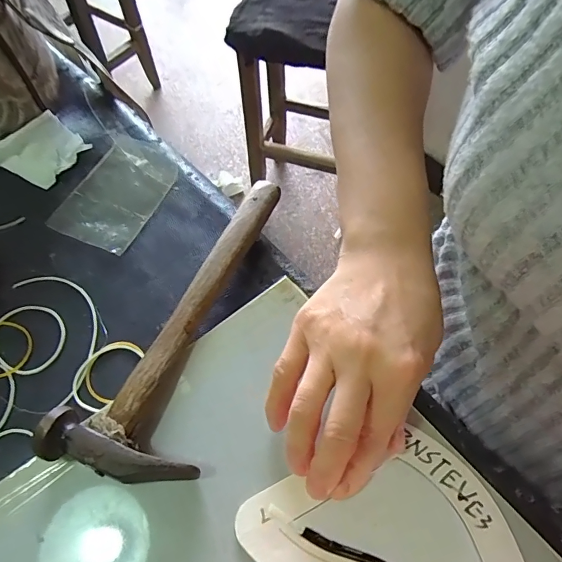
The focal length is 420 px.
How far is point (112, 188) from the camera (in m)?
0.351
